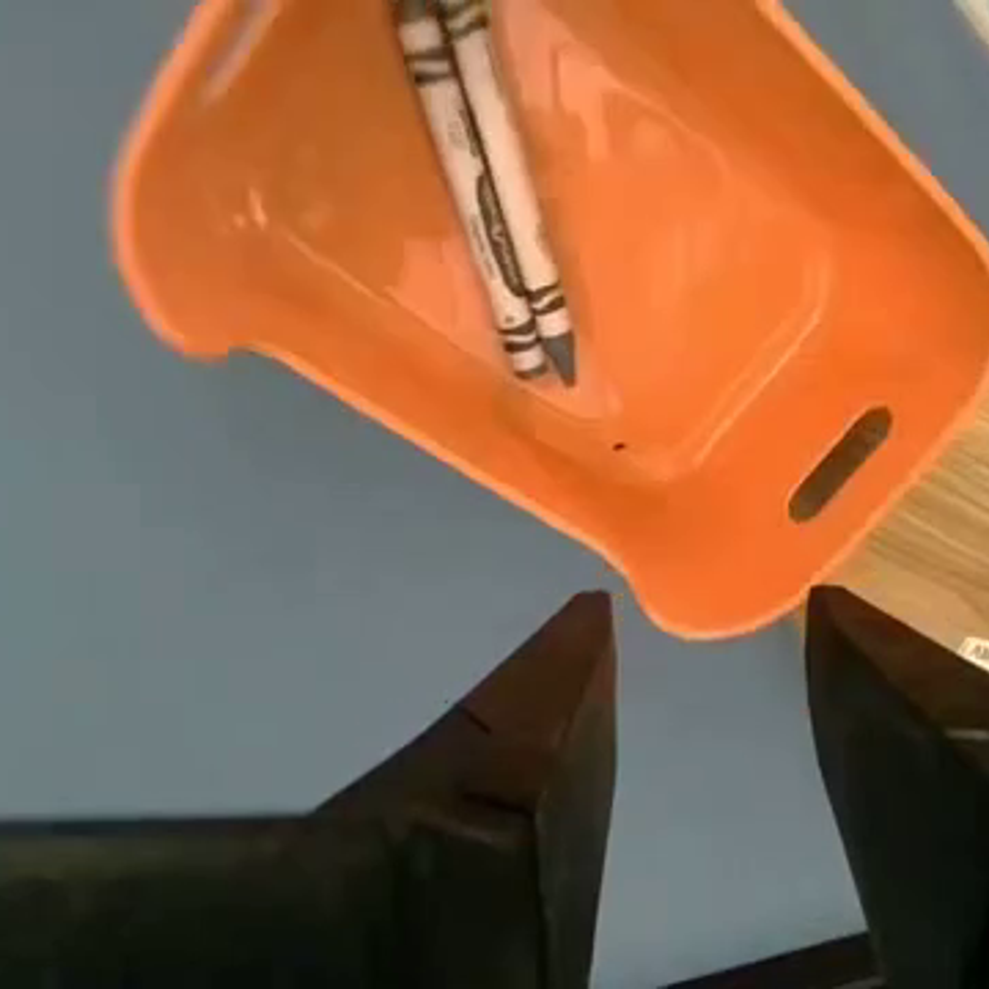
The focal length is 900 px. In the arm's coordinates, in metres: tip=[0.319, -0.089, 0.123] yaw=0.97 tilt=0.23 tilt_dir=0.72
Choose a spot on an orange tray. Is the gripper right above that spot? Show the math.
Orange tray: pixel (567, 303)
Going straight down, the gripper lands at: (556, 372)
Offset right in the picture ≈ 0.004 m
Offset up in the picture ≈ 0.016 m
Picture right, in the arm's axes = (cos(yaw), sin(yaw)) = (cos(0.97), sin(0.97)) = (0.565, 0.825)
Picture up, in the arm's axes = (-sin(yaw), cos(yaw)) = (-0.825, 0.565)
Move = offset right × picture right + offset up × picture up = 0.004 × (0.565, 0.825) + 0.016 × (-0.825, 0.565) = (-0.011, 0.012) m
Target = tip + move = (0.319, -0.089) + (-0.011, 0.012) = (0.308, -0.077) m
Length of the move = √((-0.011)² + 0.012²) = 0.016 m
Lined up (within 0.02 m)? 0.016 < 0.02, so yes
